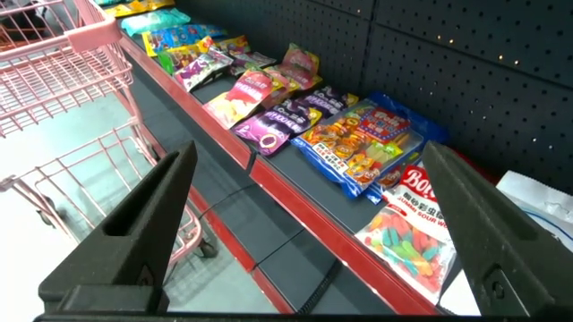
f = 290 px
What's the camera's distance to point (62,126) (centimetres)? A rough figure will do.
Maybe 148 centimetres.
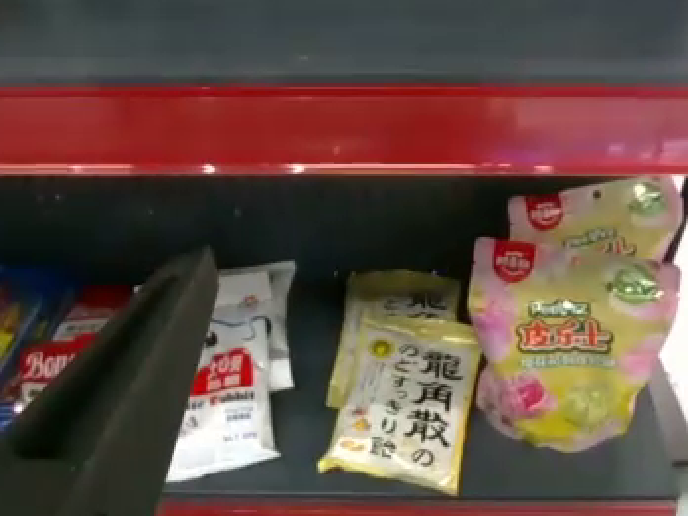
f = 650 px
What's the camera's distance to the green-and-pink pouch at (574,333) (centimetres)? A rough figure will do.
Maybe 54 centimetres.
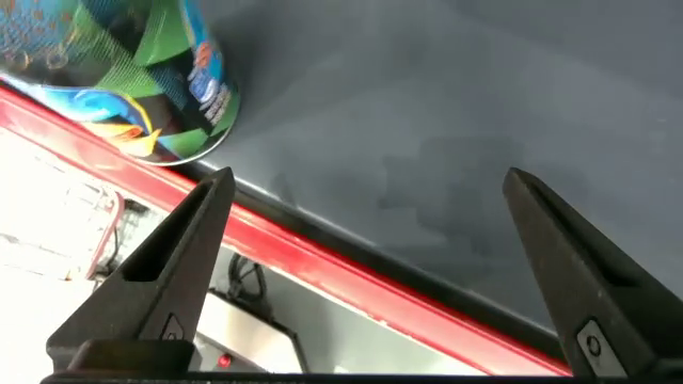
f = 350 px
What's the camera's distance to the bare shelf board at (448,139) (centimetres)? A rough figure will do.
Maybe 18 centimetres.
